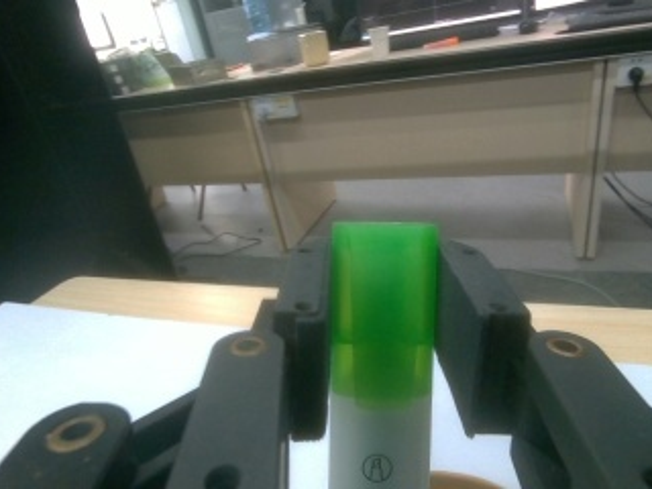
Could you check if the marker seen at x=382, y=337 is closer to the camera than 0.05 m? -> No.
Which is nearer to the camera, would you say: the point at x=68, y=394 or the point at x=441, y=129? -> The point at x=68, y=394.
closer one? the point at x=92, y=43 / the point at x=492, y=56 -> The point at x=492, y=56.
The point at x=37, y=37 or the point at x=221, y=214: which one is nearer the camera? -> The point at x=37, y=37.
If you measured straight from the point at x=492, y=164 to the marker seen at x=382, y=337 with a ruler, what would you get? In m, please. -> Roughly 1.49 m.
